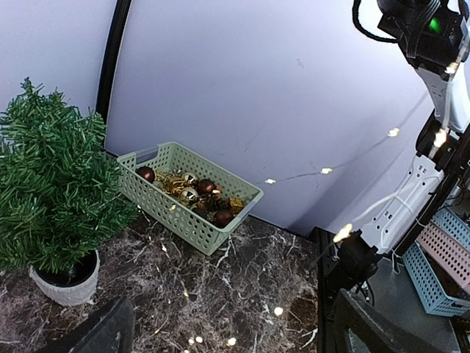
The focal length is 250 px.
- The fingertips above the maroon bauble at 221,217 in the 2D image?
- no
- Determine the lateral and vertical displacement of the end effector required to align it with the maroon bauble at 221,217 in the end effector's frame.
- left 0.8 inches and down 8.2 inches
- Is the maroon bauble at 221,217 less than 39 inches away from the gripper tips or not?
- yes
